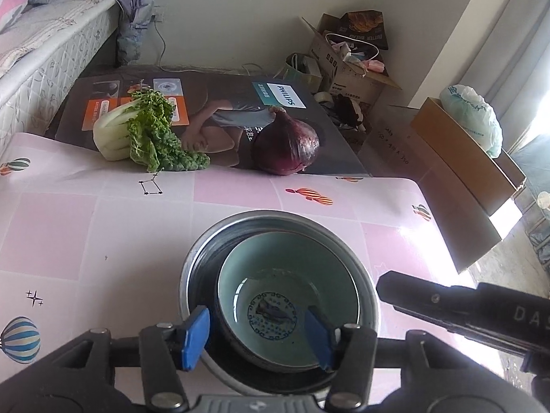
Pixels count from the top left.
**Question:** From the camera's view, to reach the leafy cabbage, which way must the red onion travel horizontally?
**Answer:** left

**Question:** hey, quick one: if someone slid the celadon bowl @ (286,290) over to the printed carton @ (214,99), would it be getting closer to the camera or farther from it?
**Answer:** farther

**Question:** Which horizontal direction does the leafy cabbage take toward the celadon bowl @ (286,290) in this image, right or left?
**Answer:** right

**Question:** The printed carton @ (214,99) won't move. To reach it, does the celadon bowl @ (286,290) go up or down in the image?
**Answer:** up

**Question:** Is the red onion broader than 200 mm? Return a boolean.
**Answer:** false

